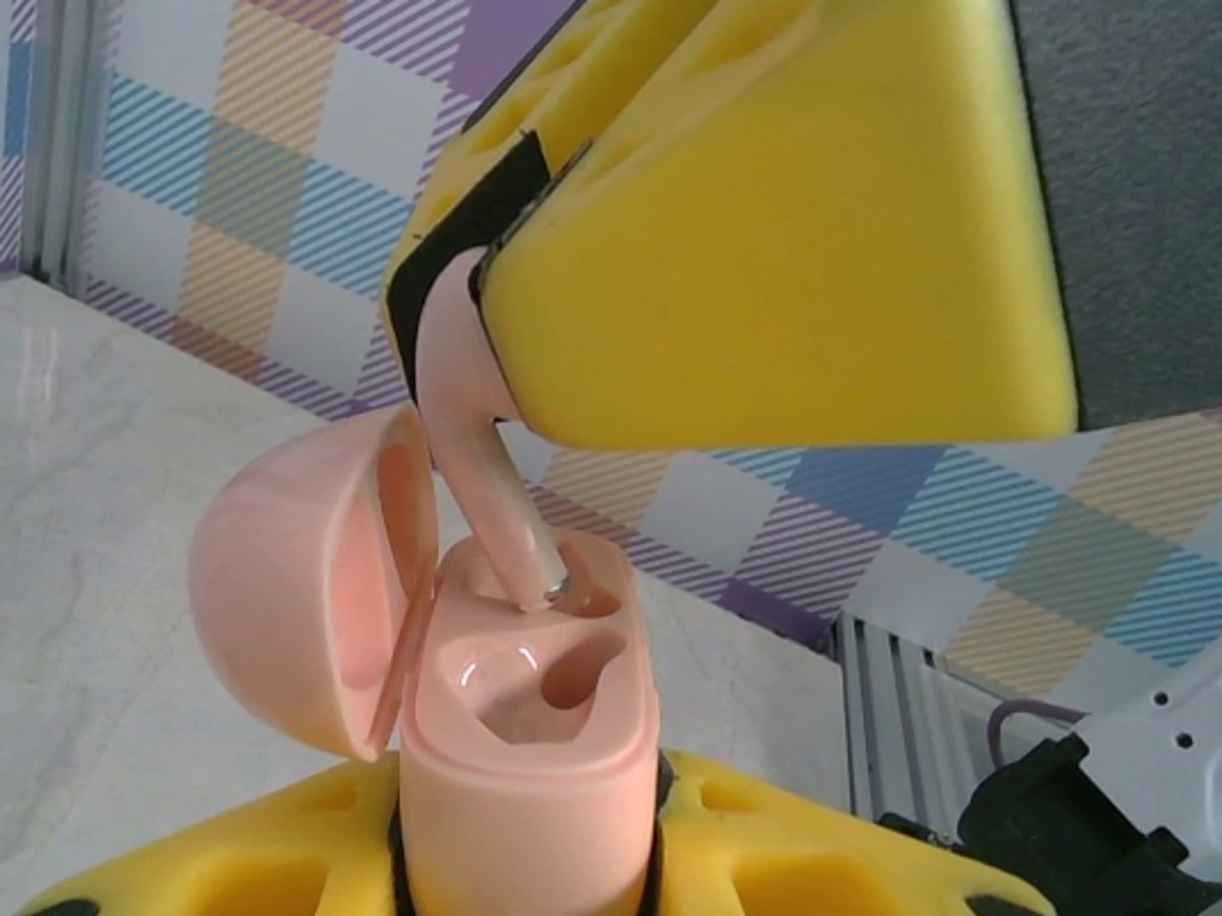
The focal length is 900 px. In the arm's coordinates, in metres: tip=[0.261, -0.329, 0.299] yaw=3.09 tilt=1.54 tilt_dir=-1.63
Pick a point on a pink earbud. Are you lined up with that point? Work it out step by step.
Pink earbud: at (492, 460)
Where the gripper would land if lowered straight down: (529, 806)
Offset right in the picture ~ -0.015 m
Offset up in the picture ~ 0.006 m
Picture right, in the arm's axes = (cos(yaw), sin(yaw)) = (cos(3.09), sin(3.09)) = (-0.999, 0.052)
Picture up, in the arm's axes = (-sin(yaw), cos(yaw)) = (-0.052, -0.999)
Move = offset right * picture right + offset up * picture up = -0.015 * (-0.999, 0.052) + 0.006 * (-0.052, -0.999) = (0.015, -0.007) m
Target = tip + move = (0.261, -0.329) + (0.015, -0.007) = (0.276, -0.336) m
Distance to move = sqrt(0.015**2 + (-0.007)**2) = 0.017 m
Lined up (within 0.02 m)? 0.017 < 0.02, so yes
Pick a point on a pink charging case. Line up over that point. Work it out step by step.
Pink charging case: at (517, 830)
Where the gripper would land if lowered straight down: (529, 806)
Offset right in the picture ~ -0.008 m
Offset up in the picture ~ -0.021 m
Picture right, in the arm's axes = (cos(yaw), sin(yaw)) = (cos(3.09), sin(3.09)) = (-0.999, 0.052)
Picture up, in the arm's axes = (-sin(yaw), cos(yaw)) = (-0.052, -0.999)
Move = offset right * picture right + offset up * picture up = -0.008 * (-0.999, 0.052) + (-0.021) * (-0.052, -0.999) = (0.009, 0.021) m
Target = tip + move = (0.261, -0.329) + (0.009, 0.021) = (0.270, -0.308) m
Distance to move = sqrt(0.009**2 + 0.021**2) = 0.023 m
Lined up already (within 0.02 m)? 0.023 >= 0.02, so no
